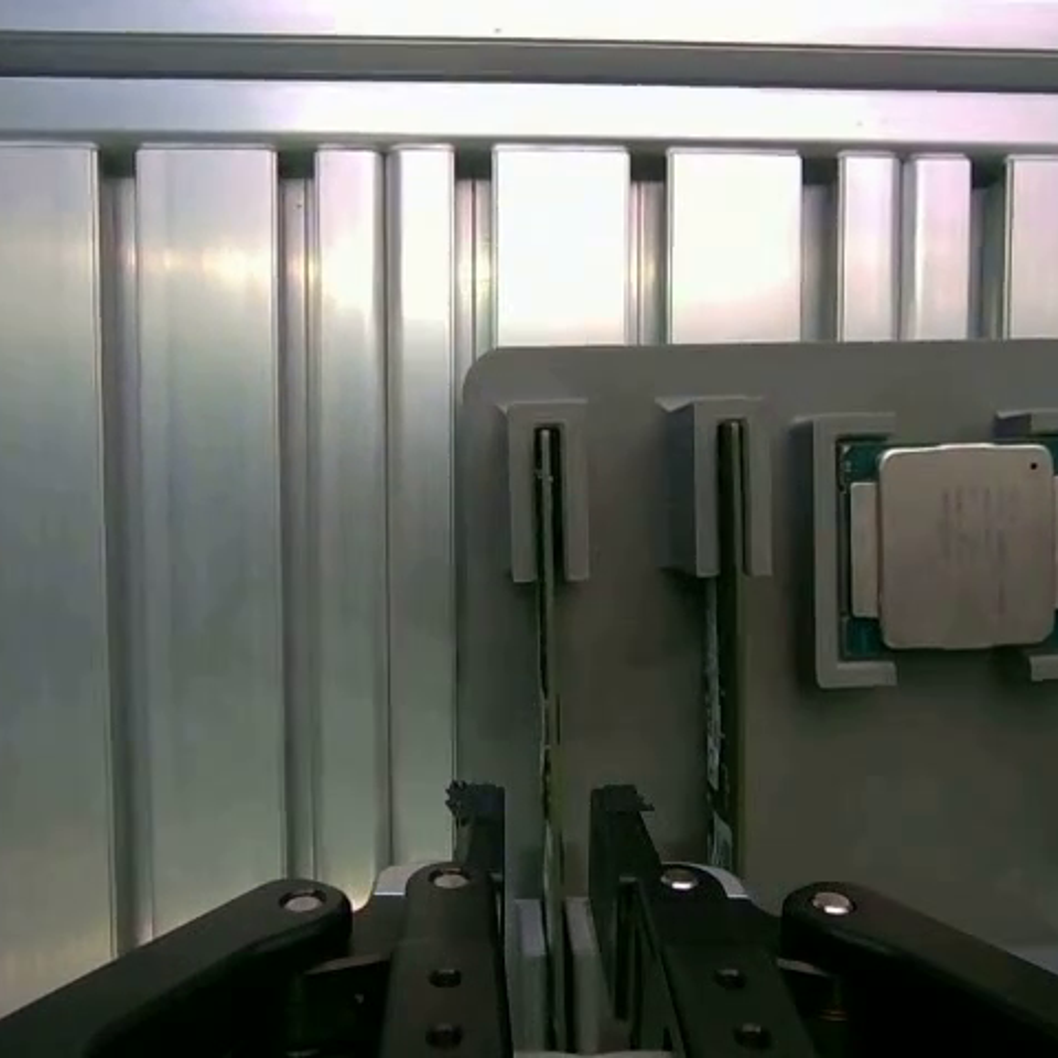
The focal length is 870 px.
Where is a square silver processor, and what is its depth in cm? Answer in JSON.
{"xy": [968, 545], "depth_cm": 18.1}
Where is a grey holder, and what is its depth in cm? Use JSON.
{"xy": [953, 816], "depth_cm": 19.8}
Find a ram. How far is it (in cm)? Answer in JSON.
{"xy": [545, 638], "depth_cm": 17.9}
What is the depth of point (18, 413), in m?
0.195
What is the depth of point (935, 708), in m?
0.196
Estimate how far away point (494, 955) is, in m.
0.090
